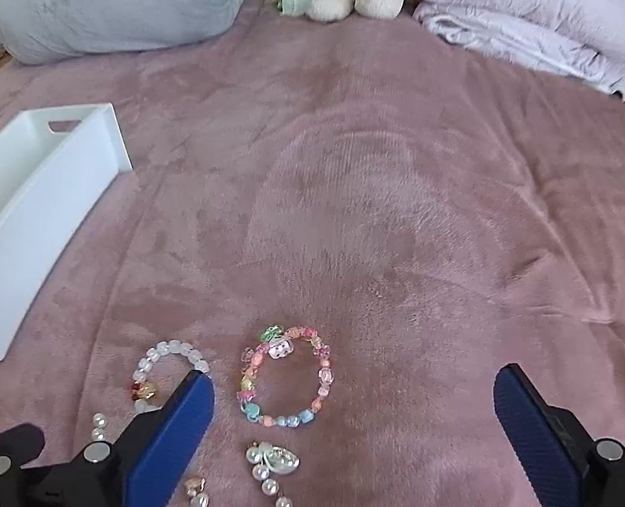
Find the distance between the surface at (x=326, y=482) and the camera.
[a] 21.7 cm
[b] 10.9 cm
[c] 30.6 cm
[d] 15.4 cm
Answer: a
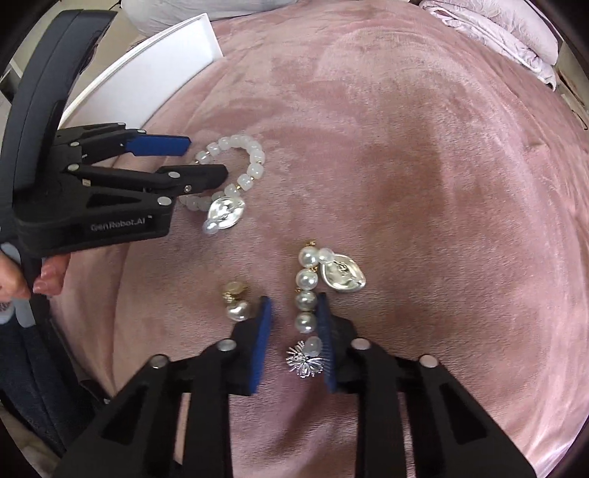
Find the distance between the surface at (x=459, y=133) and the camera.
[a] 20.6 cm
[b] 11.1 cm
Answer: b
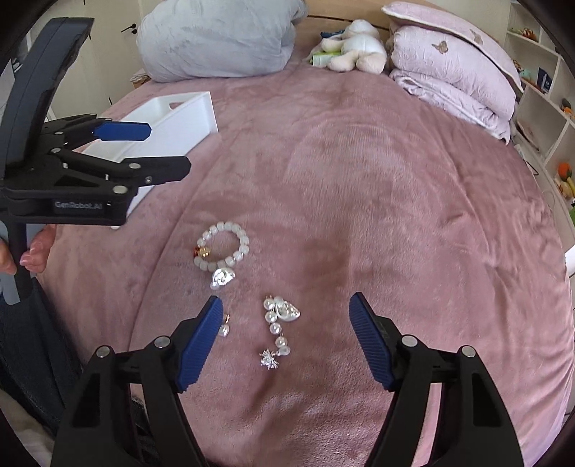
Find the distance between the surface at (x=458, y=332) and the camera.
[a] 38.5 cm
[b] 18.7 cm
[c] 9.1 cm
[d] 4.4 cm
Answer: b
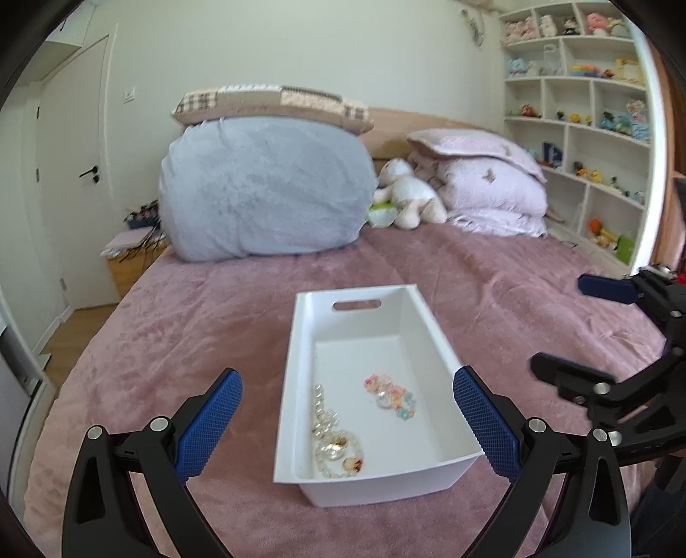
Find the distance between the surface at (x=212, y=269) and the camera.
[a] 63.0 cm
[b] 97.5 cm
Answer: a
